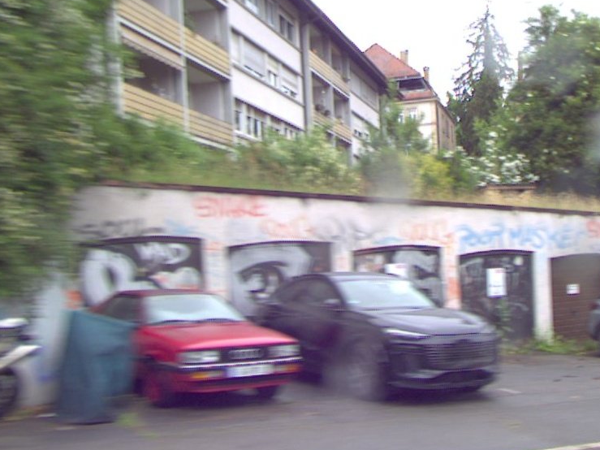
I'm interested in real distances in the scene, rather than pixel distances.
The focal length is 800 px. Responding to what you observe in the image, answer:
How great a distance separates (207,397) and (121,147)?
325 inches

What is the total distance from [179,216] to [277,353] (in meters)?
4.83

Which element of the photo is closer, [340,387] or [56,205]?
[340,387]

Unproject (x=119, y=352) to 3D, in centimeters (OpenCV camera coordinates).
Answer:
(-196, 134, 877)

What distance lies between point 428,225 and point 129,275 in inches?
241

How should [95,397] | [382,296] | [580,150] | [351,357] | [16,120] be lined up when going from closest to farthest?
[95,397]
[16,120]
[351,357]
[382,296]
[580,150]

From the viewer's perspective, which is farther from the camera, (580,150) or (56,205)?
(580,150)

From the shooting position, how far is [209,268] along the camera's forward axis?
13.9 m

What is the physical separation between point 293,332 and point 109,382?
215 cm

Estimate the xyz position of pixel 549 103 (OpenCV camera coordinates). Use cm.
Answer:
(809, -376, 2582)

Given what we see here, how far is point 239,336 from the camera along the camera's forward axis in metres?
9.34

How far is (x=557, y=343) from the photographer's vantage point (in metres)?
17.5

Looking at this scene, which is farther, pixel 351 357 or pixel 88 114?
pixel 88 114

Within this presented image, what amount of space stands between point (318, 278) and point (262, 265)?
1.21 m

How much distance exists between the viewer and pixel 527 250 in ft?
57.2

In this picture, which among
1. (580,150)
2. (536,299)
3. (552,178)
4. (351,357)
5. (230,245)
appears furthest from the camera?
(552,178)

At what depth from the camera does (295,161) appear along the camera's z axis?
2082cm

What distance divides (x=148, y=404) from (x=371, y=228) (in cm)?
719

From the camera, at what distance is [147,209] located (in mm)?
13458

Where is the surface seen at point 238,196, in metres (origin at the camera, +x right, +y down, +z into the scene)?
(-1.08, -0.48, 14.25)

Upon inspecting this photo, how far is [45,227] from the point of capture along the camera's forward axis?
10.1m

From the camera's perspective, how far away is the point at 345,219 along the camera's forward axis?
15226 millimetres

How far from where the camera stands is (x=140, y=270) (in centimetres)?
1343
